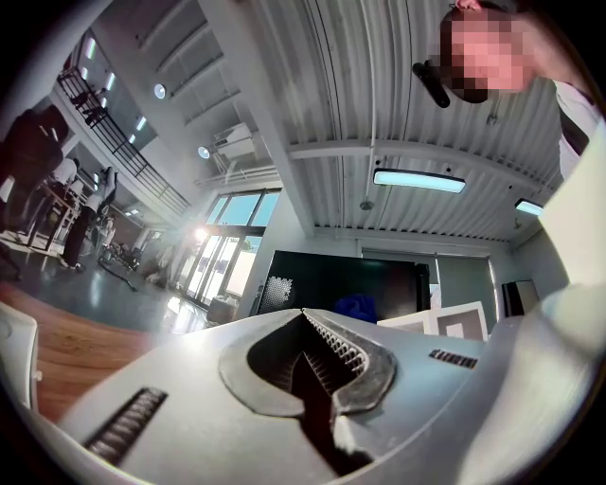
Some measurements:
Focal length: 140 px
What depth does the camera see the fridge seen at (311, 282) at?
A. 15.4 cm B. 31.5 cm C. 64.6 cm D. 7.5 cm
B
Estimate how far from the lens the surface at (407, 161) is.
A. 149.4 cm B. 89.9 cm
A
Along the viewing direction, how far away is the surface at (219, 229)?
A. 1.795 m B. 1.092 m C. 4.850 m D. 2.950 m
C
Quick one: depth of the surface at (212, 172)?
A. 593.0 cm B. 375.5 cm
A
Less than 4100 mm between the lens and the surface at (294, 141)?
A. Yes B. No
A
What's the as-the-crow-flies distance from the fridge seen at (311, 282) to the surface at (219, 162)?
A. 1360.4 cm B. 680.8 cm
B
